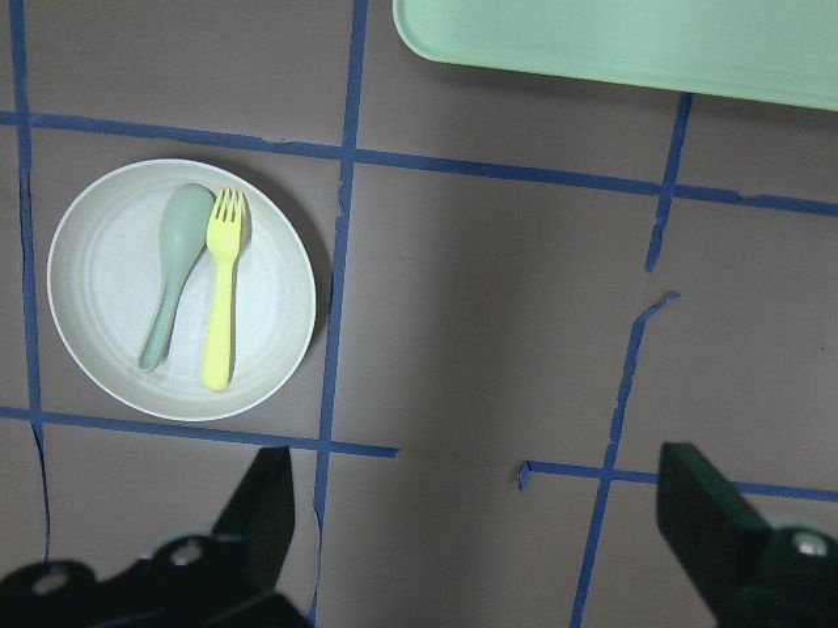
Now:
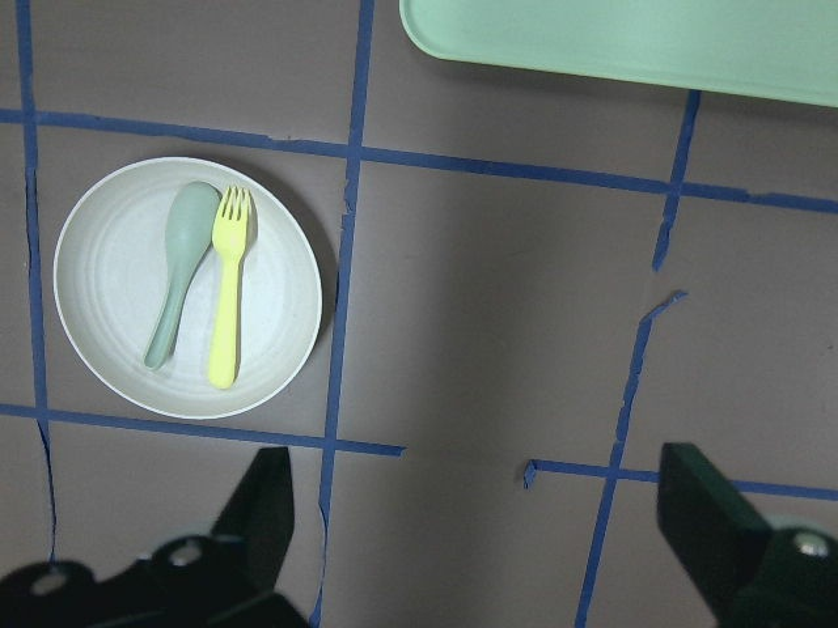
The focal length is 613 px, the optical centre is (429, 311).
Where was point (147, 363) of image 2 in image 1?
[141, 365]
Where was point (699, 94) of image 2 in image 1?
[691, 97]
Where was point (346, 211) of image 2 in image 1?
[340, 213]
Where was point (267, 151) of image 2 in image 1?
[261, 153]
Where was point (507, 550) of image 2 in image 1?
[501, 551]
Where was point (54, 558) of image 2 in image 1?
[48, 560]
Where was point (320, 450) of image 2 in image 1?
[314, 452]
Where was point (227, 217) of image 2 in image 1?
[221, 219]
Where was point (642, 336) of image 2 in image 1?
[635, 338]
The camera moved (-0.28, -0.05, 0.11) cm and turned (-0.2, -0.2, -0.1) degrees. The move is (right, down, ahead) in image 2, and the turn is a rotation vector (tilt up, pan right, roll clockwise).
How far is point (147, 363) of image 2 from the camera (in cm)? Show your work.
Same point in image 1: (141, 365)
Lens distortion: small
With the camera's turn undone = (141, 365) rotated by (0.2, 0.2, 0.1) degrees = (144, 362)
Parallax in x = 144 − 147 = -3 px, too small to triangulate
Depth by eye ≈ 48.8 cm
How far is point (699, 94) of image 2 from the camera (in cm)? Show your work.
Same point in image 1: (691, 97)
Lens distortion: small
With the camera's turn undone = (691, 97) rotated by (0.2, 0.2, 0.1) degrees = (694, 95)
Parallax in x = 694 − 699 = -5 px, too small to triangulate
Depth by eye ≈ 43.5 cm
